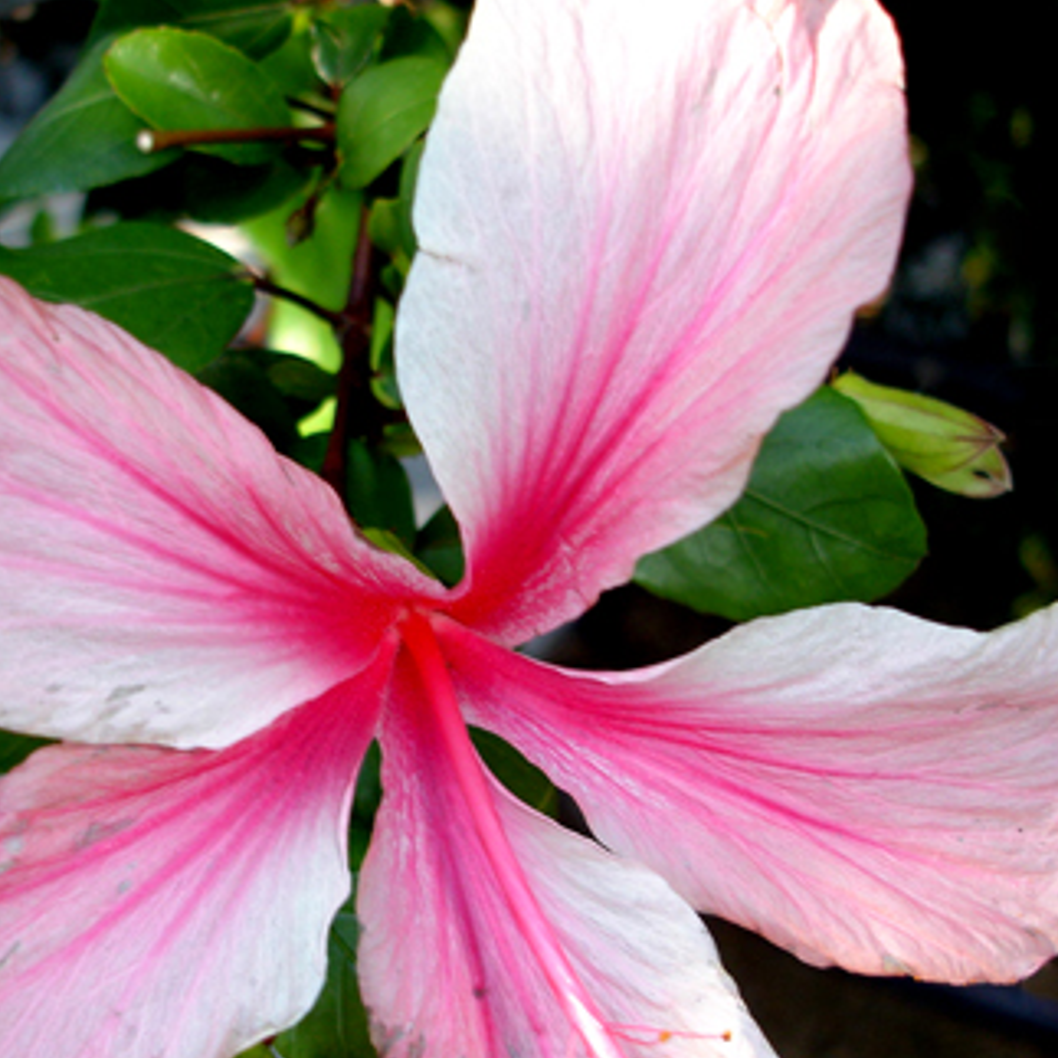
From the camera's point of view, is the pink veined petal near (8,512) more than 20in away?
no
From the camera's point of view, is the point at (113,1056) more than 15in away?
no
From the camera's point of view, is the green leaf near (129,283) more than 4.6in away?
yes
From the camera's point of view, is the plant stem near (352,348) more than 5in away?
yes
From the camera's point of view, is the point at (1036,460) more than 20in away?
no
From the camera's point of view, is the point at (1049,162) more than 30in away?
no
